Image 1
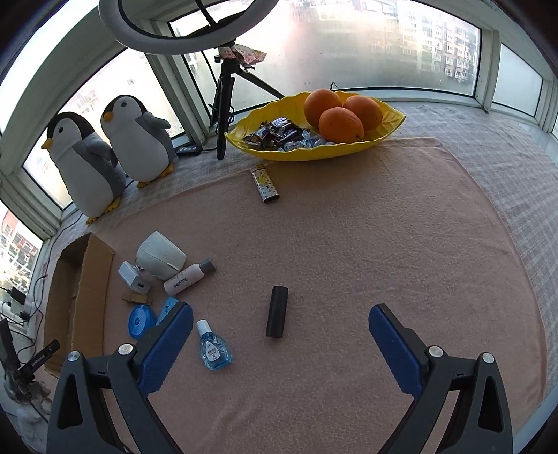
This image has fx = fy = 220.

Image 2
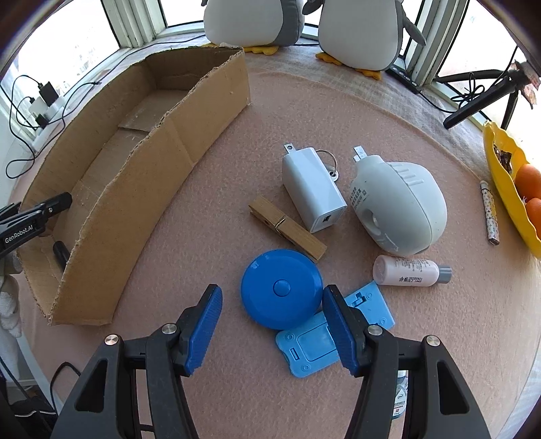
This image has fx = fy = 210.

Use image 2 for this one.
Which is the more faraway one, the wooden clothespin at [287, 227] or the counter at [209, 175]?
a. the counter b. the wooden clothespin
a
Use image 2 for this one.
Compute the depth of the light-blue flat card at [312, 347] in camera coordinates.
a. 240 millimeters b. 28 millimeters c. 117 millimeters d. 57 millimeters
c
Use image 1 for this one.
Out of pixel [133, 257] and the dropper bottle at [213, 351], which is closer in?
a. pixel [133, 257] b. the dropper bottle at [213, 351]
b
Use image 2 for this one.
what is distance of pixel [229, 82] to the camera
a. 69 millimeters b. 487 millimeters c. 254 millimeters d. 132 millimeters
d
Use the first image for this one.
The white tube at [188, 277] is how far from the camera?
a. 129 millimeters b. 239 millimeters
b
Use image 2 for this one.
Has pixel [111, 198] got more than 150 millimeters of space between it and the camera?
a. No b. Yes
a
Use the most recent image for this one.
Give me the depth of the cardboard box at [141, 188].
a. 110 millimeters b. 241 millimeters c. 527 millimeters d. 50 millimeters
a
